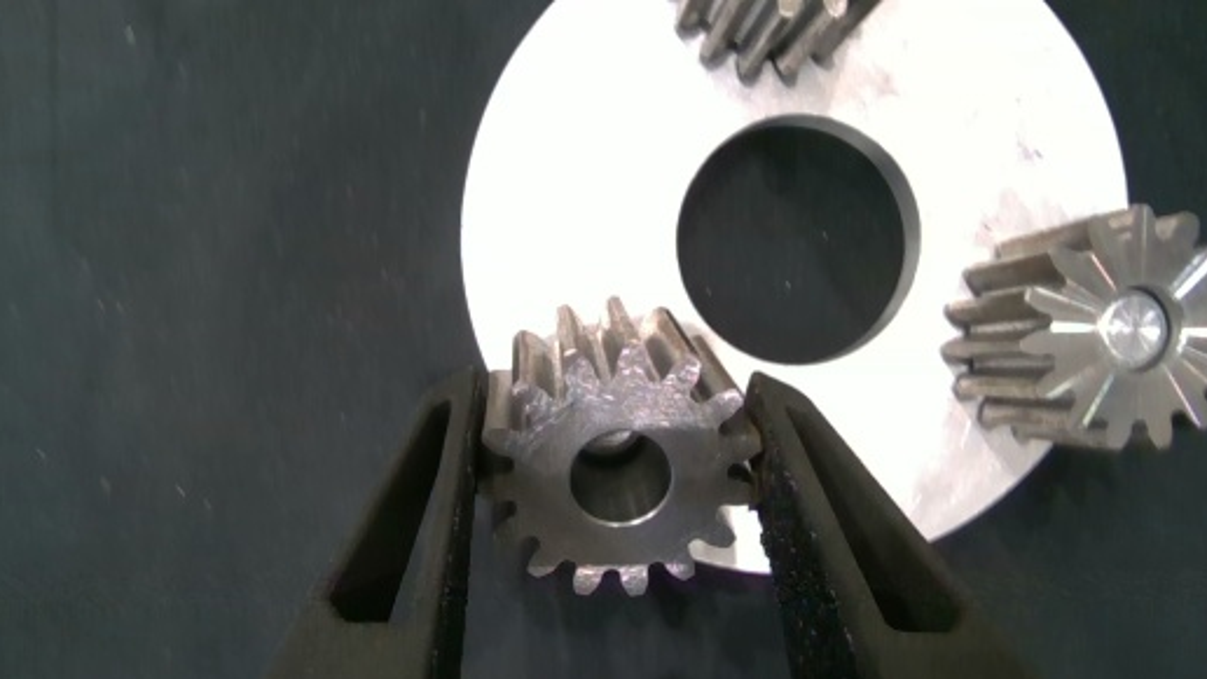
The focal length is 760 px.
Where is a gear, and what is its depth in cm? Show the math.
Position in the image: (1095, 343)
Endpoints: (1095, 218), (1106, 447)
Apparent span = √((1106 - 1095)² + (447 - 218)²) = 229 px
Actual span ≈ 4.3 cm
Distance from the camera = focal length × actual span / apparent span = 760 × 4.3 / 229 = 14.3 cm
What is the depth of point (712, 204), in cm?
16.4
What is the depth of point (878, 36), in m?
0.156
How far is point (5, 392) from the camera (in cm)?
16.2
